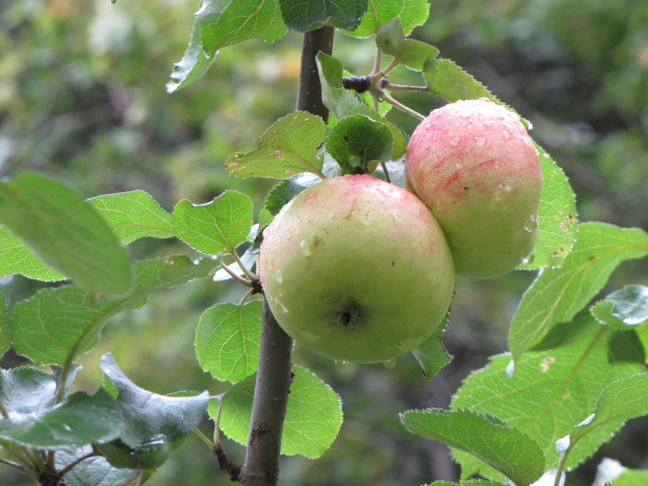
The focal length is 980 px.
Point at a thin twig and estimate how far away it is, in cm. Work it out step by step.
Pixel: (404, 87)
Endpoints: (382, 85), (431, 91)
Apparent size = √((431 - 382)² + (91 - 85)²) = 49 px
Actual size ≈ 2.0 cm
Distance = focal length · actual size / apparent size = 980 · 2.0 / 49 = 40.0 cm
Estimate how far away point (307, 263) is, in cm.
30.7
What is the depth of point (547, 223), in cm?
40.3
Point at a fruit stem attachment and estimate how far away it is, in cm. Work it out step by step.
Pixel: (401, 106)
Endpoints: (382, 95), (424, 119)
Apparent size = √((424 - 382)² + (119 - 95)²) = 48 px
Actual size ≈ 2.0 cm
Distance = focal length · actual size / apparent size = 980 · 2.0 / 48 = 40.8 cm
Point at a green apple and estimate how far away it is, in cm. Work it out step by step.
Pixel: (356, 270)
Endpoints: (267, 227), (444, 313)
Apparent size = √((444 - 267)² + (313 - 227)²) = 197 px
Actual size ≈ 6.2 cm
Distance = focal length · actual size / apparent size = 980 · 6.2 / 197 = 30.8 cm
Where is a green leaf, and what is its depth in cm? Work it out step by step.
Pixel: (85, 313)
Endpoints: (14, 343), (217, 261)
Apparent size = √((217 - 14)² + (343 - 261)²) = 219 px
Actual size ≈ 7.1 cm
Distance = focal length · actual size / apparent size = 980 · 7.1 / 219 = 31.8 cm
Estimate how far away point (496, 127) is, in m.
0.338
